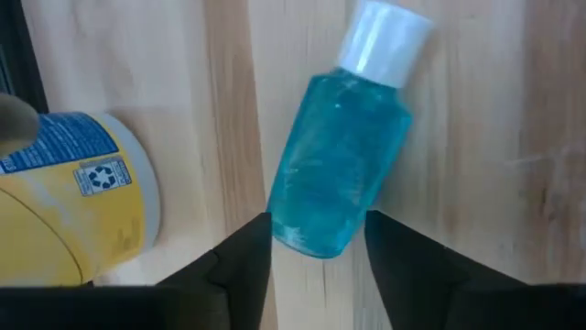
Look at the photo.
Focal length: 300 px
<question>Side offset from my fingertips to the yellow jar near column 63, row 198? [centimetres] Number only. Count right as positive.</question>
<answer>-12.5</answer>
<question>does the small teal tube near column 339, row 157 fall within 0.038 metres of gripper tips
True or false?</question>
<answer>true</answer>
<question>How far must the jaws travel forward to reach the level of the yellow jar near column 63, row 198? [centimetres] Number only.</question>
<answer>3.4</answer>
